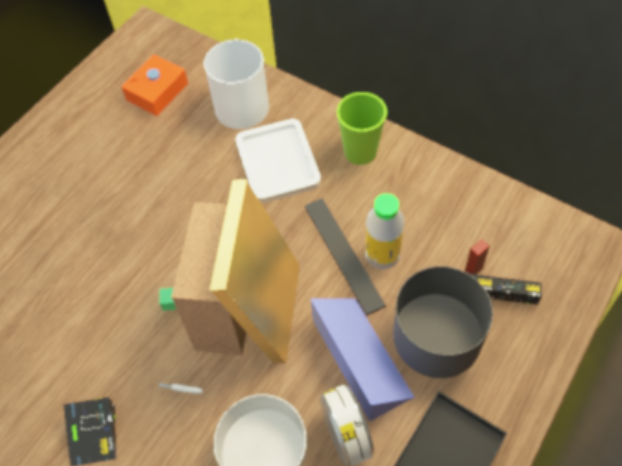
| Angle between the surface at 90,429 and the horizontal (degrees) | 27° |
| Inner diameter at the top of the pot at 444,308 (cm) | 11.2 cm |
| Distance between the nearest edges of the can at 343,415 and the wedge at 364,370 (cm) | 1.1 cm |
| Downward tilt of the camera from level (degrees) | 60° |
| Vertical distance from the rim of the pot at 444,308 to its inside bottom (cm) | 7.5 cm |
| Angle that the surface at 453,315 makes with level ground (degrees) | 0° |
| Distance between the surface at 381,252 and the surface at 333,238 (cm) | 8.6 cm |
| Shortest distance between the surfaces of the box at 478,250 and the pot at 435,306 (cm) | 3.7 cm |
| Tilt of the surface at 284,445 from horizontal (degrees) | 0° |
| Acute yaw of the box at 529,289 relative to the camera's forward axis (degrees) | 77° |
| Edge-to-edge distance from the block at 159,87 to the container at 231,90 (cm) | 6.2 cm |
